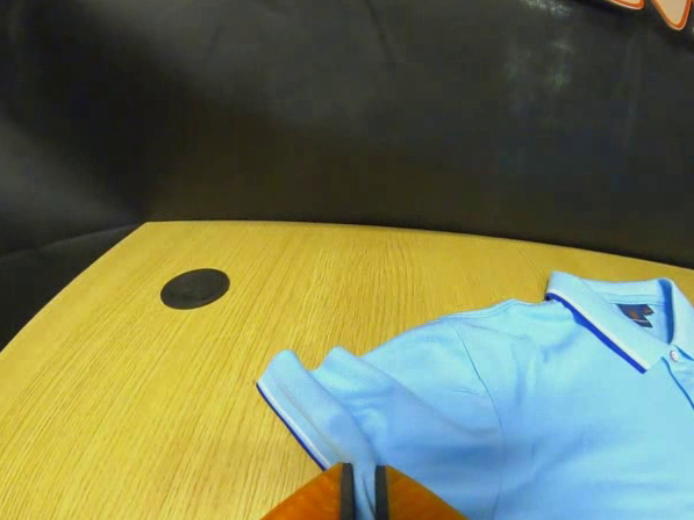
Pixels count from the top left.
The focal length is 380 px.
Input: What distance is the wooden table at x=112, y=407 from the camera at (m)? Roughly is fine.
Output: 0.15m
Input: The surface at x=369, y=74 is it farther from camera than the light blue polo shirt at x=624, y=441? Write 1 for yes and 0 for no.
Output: 1
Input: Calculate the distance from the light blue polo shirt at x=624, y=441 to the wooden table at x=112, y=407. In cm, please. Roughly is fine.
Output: 28cm
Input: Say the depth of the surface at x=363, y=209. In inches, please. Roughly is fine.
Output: 14in
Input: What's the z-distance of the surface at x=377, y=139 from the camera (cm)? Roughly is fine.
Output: 31cm
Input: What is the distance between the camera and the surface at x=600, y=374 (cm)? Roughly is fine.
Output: 19cm
